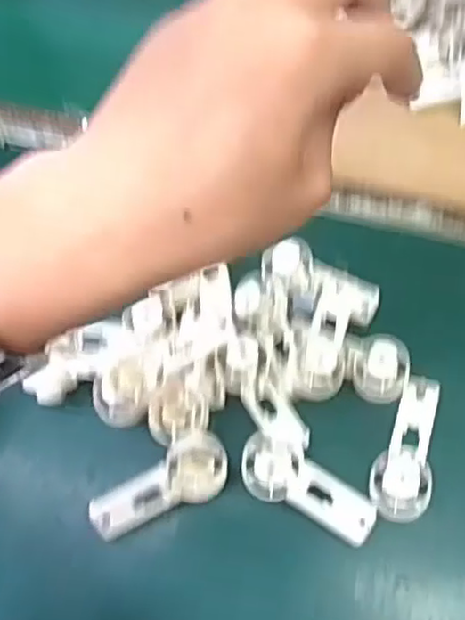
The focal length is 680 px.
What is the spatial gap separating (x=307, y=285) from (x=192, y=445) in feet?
0.495

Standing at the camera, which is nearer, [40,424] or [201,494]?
[201,494]

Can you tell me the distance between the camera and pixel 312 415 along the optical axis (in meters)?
0.472

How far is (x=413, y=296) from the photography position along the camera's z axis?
52.0 cm

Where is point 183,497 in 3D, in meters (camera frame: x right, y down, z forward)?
(-0.032, 0.125, 0.452)

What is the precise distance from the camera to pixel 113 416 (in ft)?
1.623

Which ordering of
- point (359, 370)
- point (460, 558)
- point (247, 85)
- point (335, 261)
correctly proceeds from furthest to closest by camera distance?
point (335, 261) > point (359, 370) > point (460, 558) > point (247, 85)

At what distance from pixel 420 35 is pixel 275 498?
438mm

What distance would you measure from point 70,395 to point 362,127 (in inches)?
13.23

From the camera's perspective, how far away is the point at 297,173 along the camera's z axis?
0.236 metres

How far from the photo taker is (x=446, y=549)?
42.3cm

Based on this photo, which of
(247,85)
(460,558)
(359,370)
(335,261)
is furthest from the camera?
(335,261)

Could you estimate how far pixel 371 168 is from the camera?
1.901ft

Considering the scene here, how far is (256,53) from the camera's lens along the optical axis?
0.216 metres

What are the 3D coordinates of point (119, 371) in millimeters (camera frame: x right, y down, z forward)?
(-76, 42, 472)

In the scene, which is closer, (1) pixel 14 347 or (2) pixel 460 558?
(1) pixel 14 347

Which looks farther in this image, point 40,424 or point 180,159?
point 40,424

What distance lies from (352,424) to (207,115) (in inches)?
11.69

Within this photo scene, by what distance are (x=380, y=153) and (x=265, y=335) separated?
203 mm

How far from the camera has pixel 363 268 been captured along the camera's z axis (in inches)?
21.22

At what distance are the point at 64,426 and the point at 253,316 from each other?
16.0cm

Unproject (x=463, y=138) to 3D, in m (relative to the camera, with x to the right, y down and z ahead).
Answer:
(0.200, -0.148, 0.582)

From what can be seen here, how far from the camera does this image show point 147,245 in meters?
0.220
